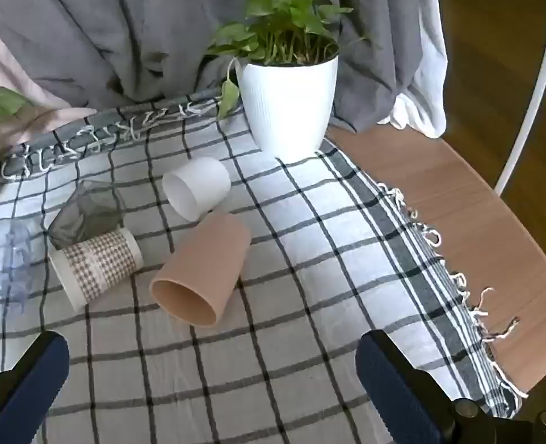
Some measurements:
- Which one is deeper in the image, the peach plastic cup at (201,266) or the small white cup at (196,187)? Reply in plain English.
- The small white cup sits farther back.
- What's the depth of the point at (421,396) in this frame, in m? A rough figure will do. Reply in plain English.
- That's 0.07 meters.
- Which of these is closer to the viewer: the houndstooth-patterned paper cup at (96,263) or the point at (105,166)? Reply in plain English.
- The houndstooth-patterned paper cup at (96,263) is closest.
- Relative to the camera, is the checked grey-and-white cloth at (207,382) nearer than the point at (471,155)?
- Yes
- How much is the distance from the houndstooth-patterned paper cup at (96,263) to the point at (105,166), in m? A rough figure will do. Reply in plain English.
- About 0.25 meters.
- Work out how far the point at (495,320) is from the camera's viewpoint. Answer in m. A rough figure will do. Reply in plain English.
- Around 0.33 meters.
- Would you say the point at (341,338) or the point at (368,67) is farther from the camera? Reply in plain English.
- The point at (368,67) is deeper.
